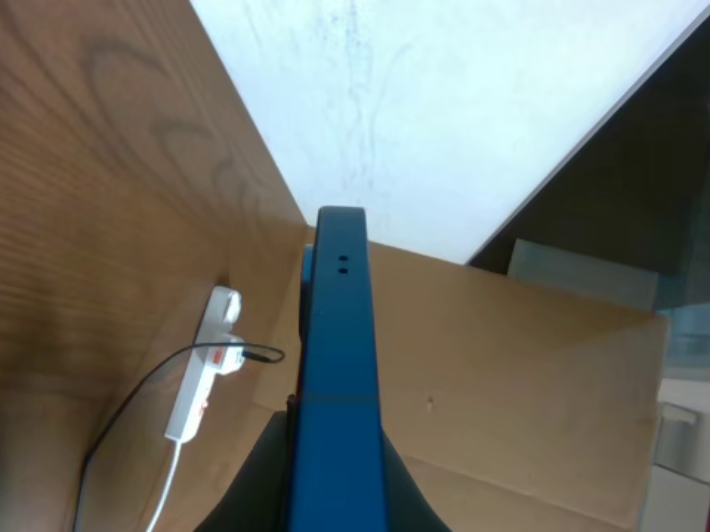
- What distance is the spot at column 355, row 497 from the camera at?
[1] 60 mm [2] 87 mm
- 1
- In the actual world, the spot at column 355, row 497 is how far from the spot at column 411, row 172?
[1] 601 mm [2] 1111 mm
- 1
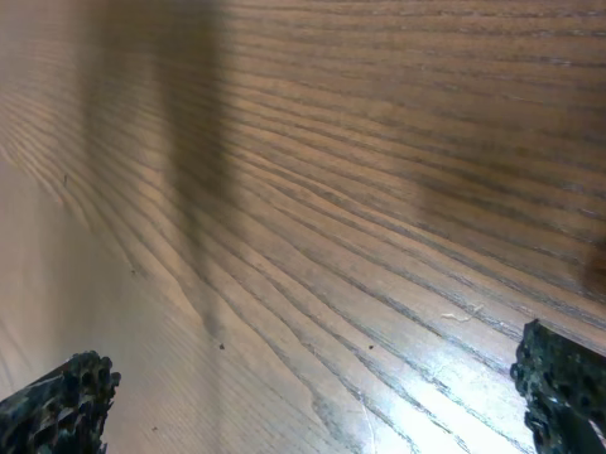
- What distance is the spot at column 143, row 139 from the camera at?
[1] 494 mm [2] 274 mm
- 2
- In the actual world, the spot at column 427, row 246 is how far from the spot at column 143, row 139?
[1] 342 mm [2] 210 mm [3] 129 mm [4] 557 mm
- 2
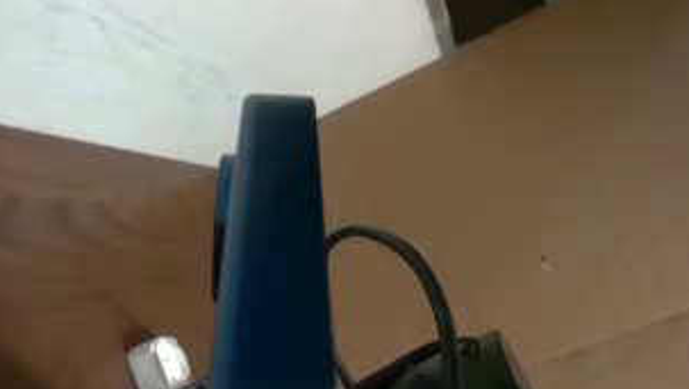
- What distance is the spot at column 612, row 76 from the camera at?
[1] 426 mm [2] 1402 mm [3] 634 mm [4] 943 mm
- 4
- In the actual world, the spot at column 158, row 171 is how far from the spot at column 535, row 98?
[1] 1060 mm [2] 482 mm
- 2
